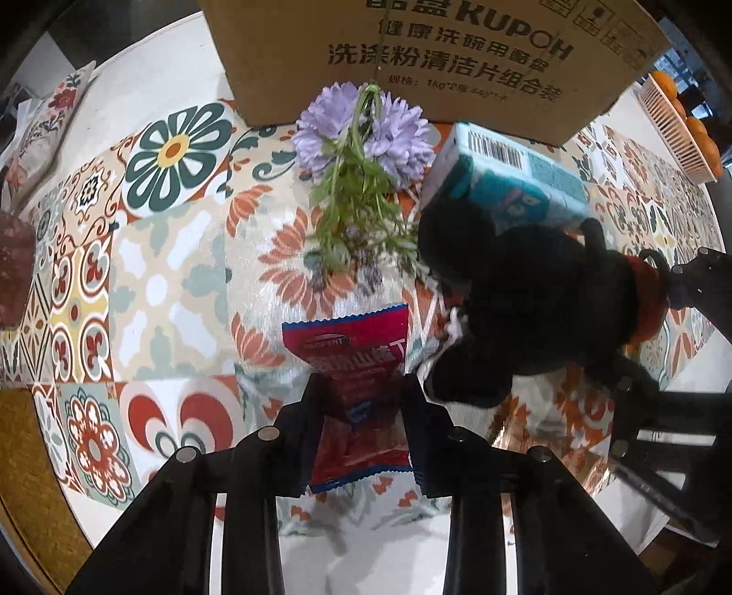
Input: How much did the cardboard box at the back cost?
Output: Can't tell from the photo.
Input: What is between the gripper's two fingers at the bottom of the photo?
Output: A red packet with blue edges is between the fingers.
Input: Between the red snack packet at (362,403) and the purple artificial flower at (362,133), how far is it? Reply in plain English.
Output: The purple artificial flower at (362,133) and the red snack packet at (362,403) are 0.109 m apart.
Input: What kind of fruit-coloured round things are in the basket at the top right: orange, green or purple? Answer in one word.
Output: Orange
